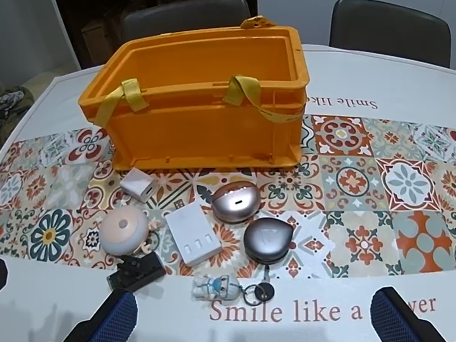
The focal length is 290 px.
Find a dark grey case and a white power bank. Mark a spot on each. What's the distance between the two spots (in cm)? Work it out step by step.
Dark grey case: at (267, 238), depth ≈ 32.0 cm
White power bank: at (194, 234), depth ≈ 33.7 cm
Offset in the image plane ≈ 8.6 cm
Depth offset = 33.7 - 32.0 = 1.7 cm
Total distance = sqrt(offset in the image plane^2 + depth offset^2) = sqrt(8.6^2 + 1.7^2) = 8.8 cm
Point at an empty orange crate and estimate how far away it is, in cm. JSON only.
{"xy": [203, 123], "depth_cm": 34.0}
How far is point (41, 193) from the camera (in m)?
0.410
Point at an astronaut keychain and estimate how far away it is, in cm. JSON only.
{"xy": [219, 288], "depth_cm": 29.2}
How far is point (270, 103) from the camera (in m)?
0.306
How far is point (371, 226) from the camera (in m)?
0.351
